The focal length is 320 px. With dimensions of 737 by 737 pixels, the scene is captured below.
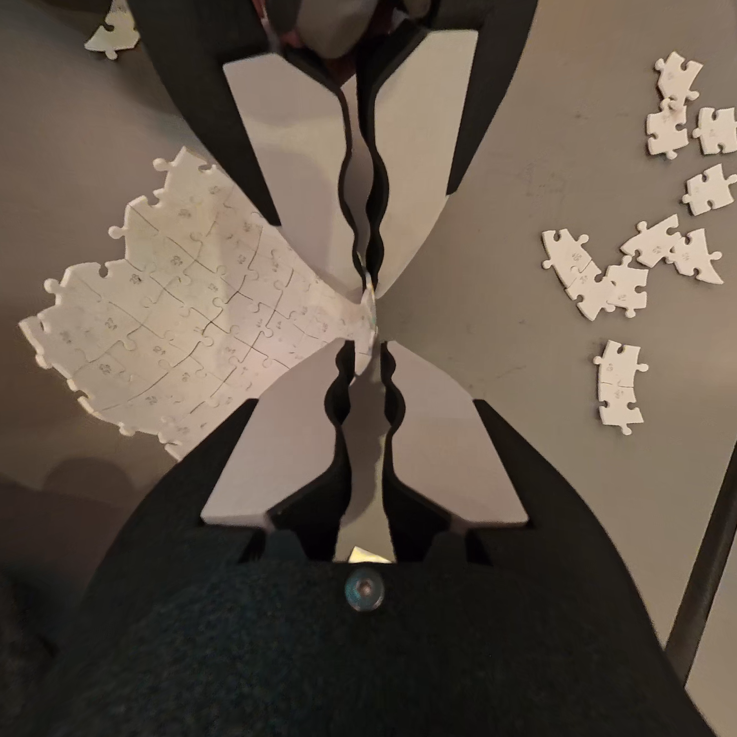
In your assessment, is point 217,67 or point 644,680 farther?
point 217,67

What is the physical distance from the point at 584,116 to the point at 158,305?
29.5 centimetres

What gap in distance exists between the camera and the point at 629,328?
0.22 m

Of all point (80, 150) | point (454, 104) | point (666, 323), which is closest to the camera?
point (454, 104)

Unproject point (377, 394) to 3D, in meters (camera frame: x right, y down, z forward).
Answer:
(0.006, 0.018, 0.215)

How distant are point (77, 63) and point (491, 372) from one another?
33.0cm

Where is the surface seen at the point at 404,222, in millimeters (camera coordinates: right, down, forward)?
(13, -53, 116)

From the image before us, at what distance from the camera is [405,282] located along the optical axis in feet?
0.70

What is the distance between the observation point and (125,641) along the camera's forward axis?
0.146 ft

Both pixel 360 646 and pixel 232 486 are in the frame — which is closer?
pixel 360 646

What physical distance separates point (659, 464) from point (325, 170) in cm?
28.7

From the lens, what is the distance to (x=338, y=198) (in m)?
0.10

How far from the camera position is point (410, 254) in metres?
0.13

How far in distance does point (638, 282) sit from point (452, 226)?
13.5cm

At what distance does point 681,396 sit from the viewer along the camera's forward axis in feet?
0.74

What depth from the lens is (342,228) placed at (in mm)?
111

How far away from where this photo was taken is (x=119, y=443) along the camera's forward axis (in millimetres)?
206

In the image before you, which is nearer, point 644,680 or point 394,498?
point 644,680

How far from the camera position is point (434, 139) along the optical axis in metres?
0.10

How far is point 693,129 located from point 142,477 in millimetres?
442

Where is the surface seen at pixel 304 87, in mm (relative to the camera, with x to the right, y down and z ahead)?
(-16, -71, 80)

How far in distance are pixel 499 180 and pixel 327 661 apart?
0.26 meters

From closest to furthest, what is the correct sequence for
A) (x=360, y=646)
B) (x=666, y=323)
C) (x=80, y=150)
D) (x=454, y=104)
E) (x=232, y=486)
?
(x=360, y=646)
(x=232, y=486)
(x=454, y=104)
(x=80, y=150)
(x=666, y=323)
